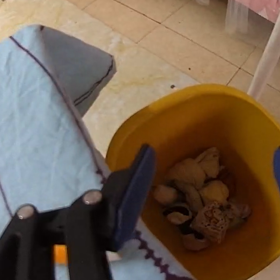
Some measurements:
Guess how far the point at [183, 96] is from the lens. Tell me briefly.
Estimated at 0.290 m.

Guess how far the yellow bin near [170, 109] is from the lens. Tell me briefly.
Estimated at 0.293 m.

Guess how far the point at [71, 26] is from the lens. Tell me briefly.
Estimated at 1.285 m.

Guess how far the point at [55, 151] is from the lens. Tell me briefly.
Estimated at 0.162 m.

